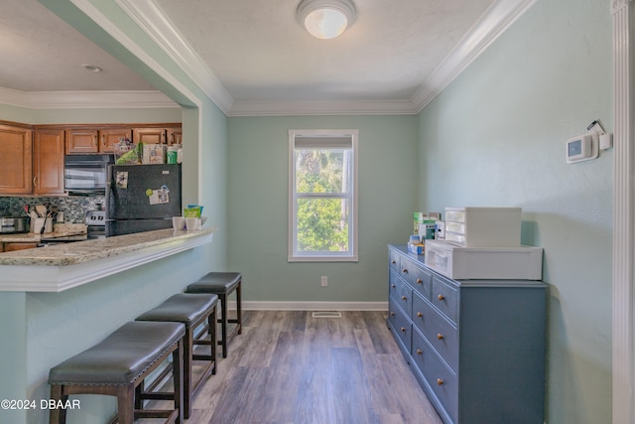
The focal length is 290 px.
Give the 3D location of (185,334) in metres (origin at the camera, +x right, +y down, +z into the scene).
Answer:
(-0.82, 0.76, 1.79)

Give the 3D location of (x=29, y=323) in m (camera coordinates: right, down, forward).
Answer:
(-1.18, 0.46, 1.19)

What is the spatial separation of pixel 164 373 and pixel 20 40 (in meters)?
2.75

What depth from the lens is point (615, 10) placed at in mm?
1168

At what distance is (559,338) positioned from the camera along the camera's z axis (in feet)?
4.77

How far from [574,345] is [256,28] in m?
2.65

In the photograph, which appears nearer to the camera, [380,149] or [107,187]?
[107,187]

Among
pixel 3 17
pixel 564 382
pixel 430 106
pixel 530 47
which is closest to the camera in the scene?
pixel 564 382

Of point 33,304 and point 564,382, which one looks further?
point 564,382

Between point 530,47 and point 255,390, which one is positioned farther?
point 255,390

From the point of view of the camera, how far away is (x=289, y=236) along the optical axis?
12.1 ft

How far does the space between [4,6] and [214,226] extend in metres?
2.22

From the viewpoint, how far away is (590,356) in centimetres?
128

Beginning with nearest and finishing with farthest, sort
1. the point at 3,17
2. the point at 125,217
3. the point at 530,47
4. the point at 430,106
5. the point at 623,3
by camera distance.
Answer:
the point at 623,3 → the point at 530,47 → the point at 3,17 → the point at 125,217 → the point at 430,106

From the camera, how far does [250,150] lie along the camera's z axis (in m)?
3.68

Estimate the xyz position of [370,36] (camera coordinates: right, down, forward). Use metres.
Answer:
(0.40, -1.32, 2.18)

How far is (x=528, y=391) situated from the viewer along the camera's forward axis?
1.52m

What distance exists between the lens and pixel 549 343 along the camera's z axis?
151cm

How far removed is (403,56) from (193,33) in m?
1.69

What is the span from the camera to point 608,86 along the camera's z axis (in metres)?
1.21

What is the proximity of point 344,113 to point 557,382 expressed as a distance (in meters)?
3.15

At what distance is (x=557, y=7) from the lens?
1.47m

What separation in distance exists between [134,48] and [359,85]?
2081mm
